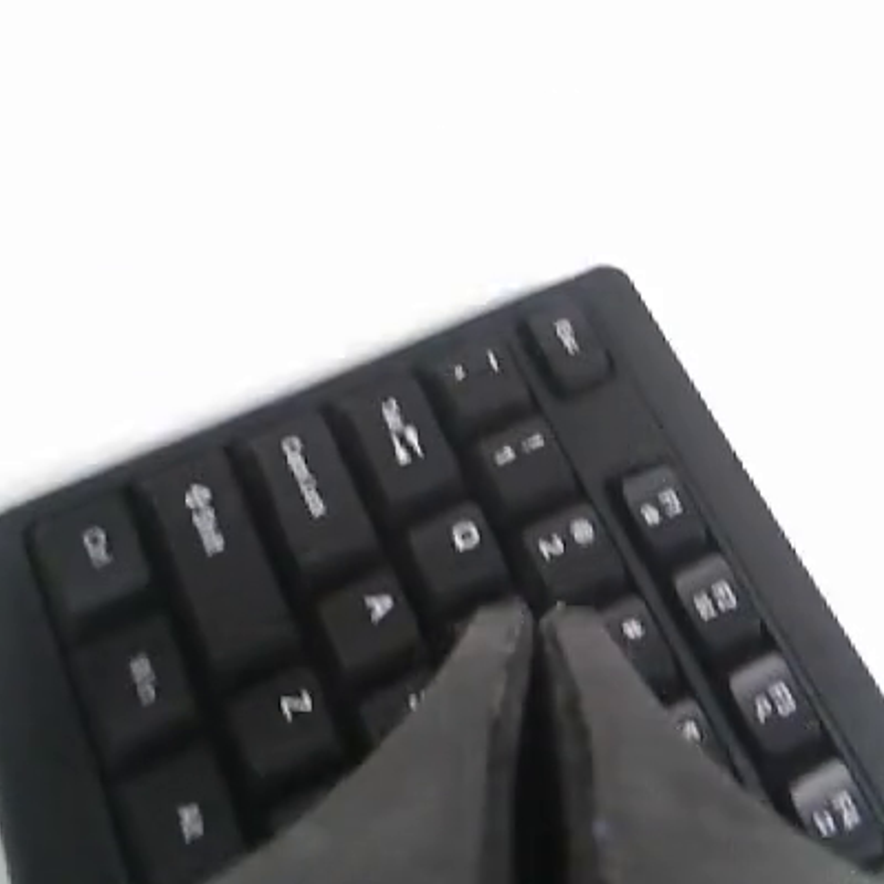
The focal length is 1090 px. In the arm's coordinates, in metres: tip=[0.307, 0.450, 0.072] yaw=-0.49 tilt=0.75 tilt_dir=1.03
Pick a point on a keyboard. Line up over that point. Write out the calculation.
Keyboard: pixel (204, 624)
Where the gripper would land: (494, 799)
Offset right in the picture: about -0.051 m
Offset up in the picture: about 0.026 m
Picture right, in the arm's axes = (cos(yaw), sin(yaw)) = (cos(-0.49), sin(-0.49)) = (0.882, -0.471)
Picture up, in the arm's axes = (-sin(yaw), cos(yaw)) = (0.471, 0.882)
Move = offset right * picture right + offset up * picture up = -0.051 * (0.882, -0.471) + 0.026 * (0.471, 0.882) = (-0.033, 0.047) m
Target = tip + move = (0.307, 0.450) + (-0.033, 0.047) = (0.274, 0.497) m
Distance to move = sqrt((-0.033)^2 + 0.047^2) = 0.057 m
Lined up before the move (within 0.02 m)? 0.057 >= 0.02, so no
